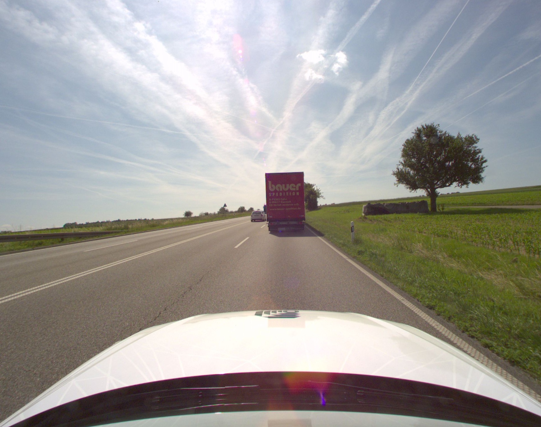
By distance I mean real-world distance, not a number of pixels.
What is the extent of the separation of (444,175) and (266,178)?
84.1 ft

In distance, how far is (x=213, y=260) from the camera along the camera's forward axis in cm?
843

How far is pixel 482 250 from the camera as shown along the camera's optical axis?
902 centimetres

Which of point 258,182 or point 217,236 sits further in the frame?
point 258,182

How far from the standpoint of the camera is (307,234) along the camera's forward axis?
53.0ft

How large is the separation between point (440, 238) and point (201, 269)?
11.0 m

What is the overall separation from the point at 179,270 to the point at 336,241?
7.33 meters

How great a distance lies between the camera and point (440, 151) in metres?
34.4

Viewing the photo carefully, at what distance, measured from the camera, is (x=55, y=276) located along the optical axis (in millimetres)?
6828

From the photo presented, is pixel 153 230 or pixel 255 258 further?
pixel 153 230

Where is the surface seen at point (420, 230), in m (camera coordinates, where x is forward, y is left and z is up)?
(16.29, -9.10, -1.03)

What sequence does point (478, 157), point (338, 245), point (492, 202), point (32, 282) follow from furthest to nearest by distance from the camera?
point (492, 202), point (478, 157), point (338, 245), point (32, 282)

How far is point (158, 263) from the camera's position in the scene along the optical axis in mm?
8147

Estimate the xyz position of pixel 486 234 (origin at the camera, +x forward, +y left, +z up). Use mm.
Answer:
(12977, -10430, -982)

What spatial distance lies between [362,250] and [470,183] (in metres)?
34.0

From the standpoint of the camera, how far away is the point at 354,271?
6489 millimetres

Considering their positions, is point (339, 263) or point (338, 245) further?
point (338, 245)

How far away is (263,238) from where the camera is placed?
14493 millimetres

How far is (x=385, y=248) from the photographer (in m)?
9.21

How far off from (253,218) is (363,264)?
27.1 m

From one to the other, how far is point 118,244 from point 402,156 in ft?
117

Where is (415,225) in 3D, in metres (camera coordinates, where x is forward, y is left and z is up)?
(20.22, -10.87, -0.87)

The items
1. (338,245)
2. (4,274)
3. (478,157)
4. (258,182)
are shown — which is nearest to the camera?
(4,274)
